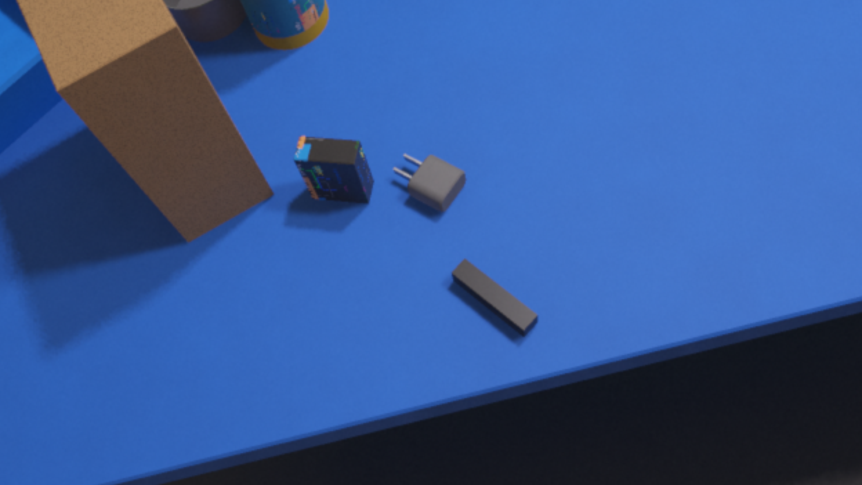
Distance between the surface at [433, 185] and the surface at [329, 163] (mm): 73
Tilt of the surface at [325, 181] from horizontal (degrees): 90
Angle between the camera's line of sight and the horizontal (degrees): 63
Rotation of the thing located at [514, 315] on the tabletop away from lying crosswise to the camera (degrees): 43
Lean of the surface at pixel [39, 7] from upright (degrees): 90
